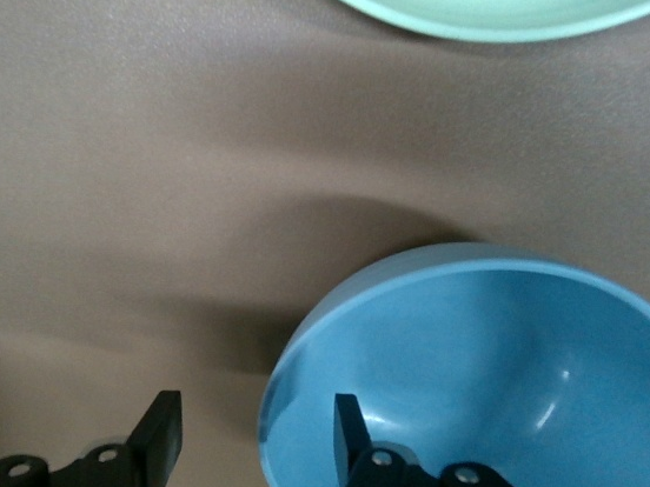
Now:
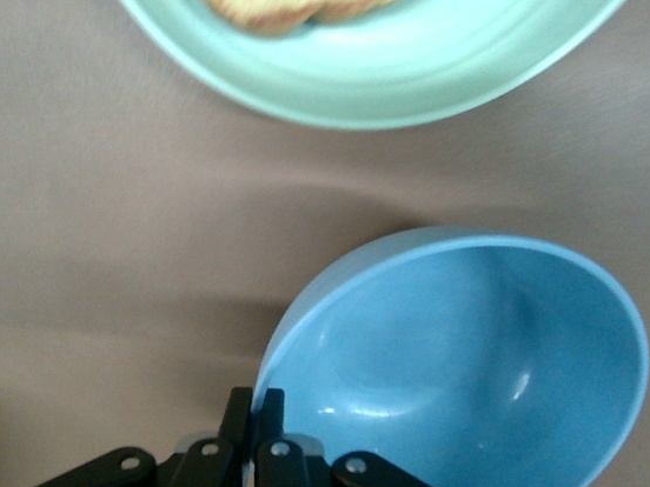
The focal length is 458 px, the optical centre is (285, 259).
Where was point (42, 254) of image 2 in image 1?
[61, 201]
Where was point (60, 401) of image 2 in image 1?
[74, 370]
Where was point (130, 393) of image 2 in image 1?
[153, 365]
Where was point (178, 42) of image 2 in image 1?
out of view
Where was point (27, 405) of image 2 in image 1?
[37, 372]
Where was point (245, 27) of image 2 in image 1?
out of view
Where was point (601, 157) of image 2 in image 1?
out of view
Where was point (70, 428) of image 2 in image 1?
[83, 400]
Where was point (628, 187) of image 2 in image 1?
out of view
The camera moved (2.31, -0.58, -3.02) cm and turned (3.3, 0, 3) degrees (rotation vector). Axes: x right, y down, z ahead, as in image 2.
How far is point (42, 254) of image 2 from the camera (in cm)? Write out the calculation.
In image 1: (61, 201)
Lens distortion: small
Corrected for the turn = (61, 201) rotated by (-3.3, 0, -3) degrees = (60, 239)
Parallax in x = 60 - 42 = 18 px
Pixels from centre = 60 - 285 = -225 px
Depth = (focal length * move right - pixels from centre * move ahead) / parallax = (458 * 2.31 - (-225) * (-3.02)) / 18 = (1057.98 - 679.5) / 18 = 378.48 / 18 = 21.0 cm
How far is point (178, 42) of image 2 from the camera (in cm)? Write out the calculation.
In image 1: out of view, so can't triangulate
Estimated depth ≈ 15.5 cm
